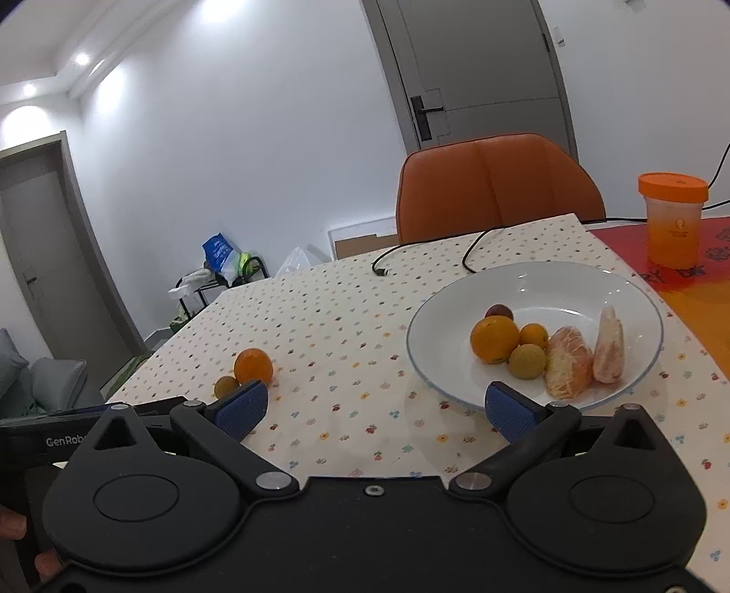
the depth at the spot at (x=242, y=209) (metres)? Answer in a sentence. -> The spot at (x=242, y=209) is at a depth of 1.851 m.
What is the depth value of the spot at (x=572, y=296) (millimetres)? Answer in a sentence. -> The distance between the lens and the spot at (x=572, y=296) is 279 mm.
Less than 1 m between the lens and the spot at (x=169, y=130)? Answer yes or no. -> no
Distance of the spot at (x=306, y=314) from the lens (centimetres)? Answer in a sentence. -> The z-distance from the camera to the spot at (x=306, y=314) is 44.4 cm.
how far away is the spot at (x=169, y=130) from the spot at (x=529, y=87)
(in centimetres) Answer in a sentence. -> The estimated distance from the spot at (x=169, y=130) to the spot at (x=529, y=87) is 208.9 cm.
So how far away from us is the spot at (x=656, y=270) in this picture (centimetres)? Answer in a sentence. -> The estimated depth of the spot at (x=656, y=270) from the camera is 30.5 cm.
